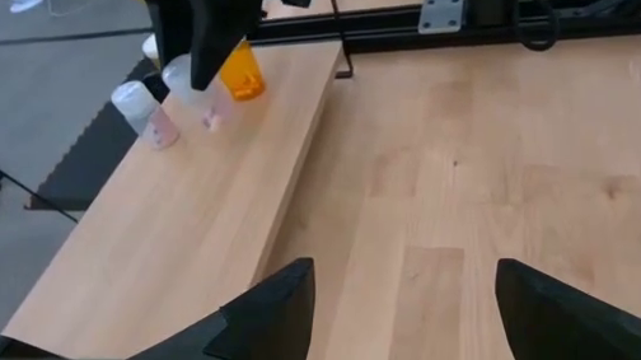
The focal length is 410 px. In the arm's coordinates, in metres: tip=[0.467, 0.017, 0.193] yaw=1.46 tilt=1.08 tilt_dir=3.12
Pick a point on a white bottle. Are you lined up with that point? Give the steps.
White bottle: at (136, 103)
Going straight down, the gripper lands: below the picture
Error right in the picture ~ -0.238 m
Error up in the picture ~ 0.265 m
Picture right, in the arm's axes = (cos(yaw), sin(yaw)) = (cos(1.46), sin(1.46)) = (0.111, 0.994)
Picture up, in the arm's axes = (-sin(yaw), cos(yaw)) = (-0.994, 0.111)
Move = error right * picture right + error up * picture up = -0.238 * (0.111, 0.994) + 0.265 * (-0.994, 0.111) = (-0.290, -0.207) m
New position = tip + move = (0.467, 0.017) + (-0.290, -0.207) = (0.177, -0.190) m
Length of the move = sqrt((-0.290)**2 + (-0.207)**2) = 0.356 m
Lined up (within 0.02 m)? 0.356 >= 0.02, so no
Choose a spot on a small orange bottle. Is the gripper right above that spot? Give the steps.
Small orange bottle: at (241, 74)
Going straight down, the gripper lands: below the picture
Error right in the picture ~ -0.156 m
Error up in the picture ~ 0.321 m
Picture right, in the arm's axes = (cos(yaw), sin(yaw)) = (cos(1.46), sin(1.46)) = (0.111, 0.994)
Picture up, in the arm's axes = (-sin(yaw), cos(yaw)) = (-0.994, 0.111)
Move = error right * picture right + error up * picture up = -0.156 * (0.111, 0.994) + 0.321 * (-0.994, 0.111) = (-0.336, -0.119) m
New position = tip + move = (0.467, 0.017) + (-0.336, -0.119) = (0.131, -0.102) m
Length of the move = sqrt((-0.336)**2 + (-0.119)**2) = 0.356 m
Lined up (within 0.02 m)? 0.356 >= 0.02, so no
